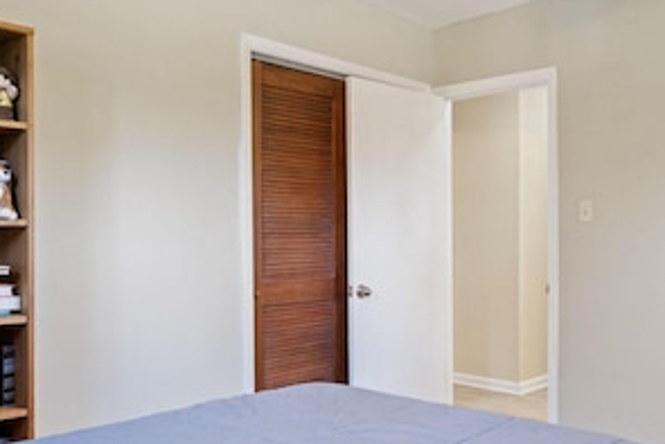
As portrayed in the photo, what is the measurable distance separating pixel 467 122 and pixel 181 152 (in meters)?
2.74

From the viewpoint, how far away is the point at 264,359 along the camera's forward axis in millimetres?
3604

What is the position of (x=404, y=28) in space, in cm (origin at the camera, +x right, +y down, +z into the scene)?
(45, -118, 420)

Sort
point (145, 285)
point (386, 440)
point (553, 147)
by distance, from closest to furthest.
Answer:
1. point (386, 440)
2. point (145, 285)
3. point (553, 147)

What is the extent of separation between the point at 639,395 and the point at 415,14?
8.22 feet

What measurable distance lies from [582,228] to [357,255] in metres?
1.24

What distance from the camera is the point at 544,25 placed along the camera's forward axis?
12.3 feet

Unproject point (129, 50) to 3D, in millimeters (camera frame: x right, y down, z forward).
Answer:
(-819, -712, 3039)

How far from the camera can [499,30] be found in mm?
3976

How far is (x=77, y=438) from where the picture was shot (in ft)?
6.25

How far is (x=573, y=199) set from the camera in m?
3.60

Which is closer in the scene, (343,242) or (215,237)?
(215,237)

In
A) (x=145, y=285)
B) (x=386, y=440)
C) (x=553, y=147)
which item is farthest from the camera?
(x=553, y=147)

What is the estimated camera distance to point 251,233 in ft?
11.2

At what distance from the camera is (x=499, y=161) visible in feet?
16.9

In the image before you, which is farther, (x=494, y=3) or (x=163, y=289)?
(x=494, y=3)

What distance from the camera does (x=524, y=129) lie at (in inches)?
200

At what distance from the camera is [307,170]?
3.81 metres

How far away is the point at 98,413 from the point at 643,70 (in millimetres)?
2935

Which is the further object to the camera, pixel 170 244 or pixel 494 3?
pixel 494 3

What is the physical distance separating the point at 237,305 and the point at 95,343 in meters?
0.66

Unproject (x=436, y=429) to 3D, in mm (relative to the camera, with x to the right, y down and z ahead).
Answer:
(282, 552, 1826)

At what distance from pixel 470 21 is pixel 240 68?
155cm
